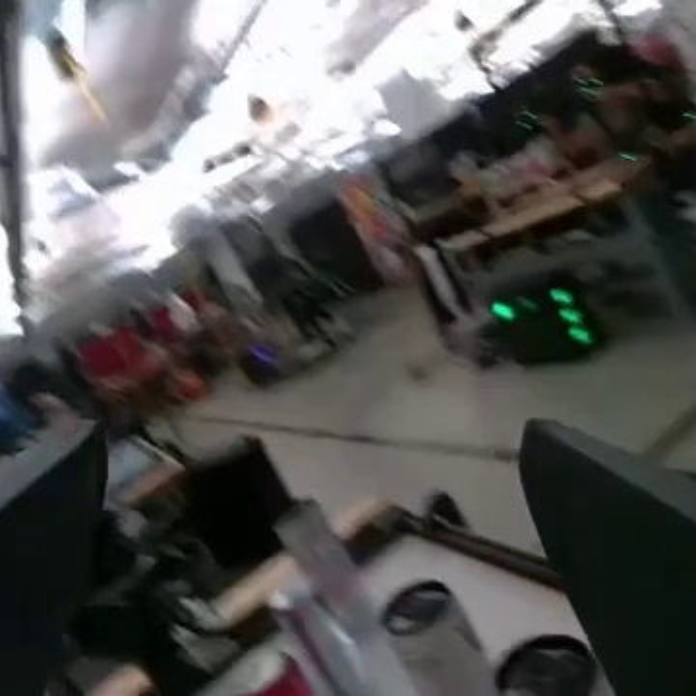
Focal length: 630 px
the can at pixel 428,627 distance from fingertips: 0.363 m.
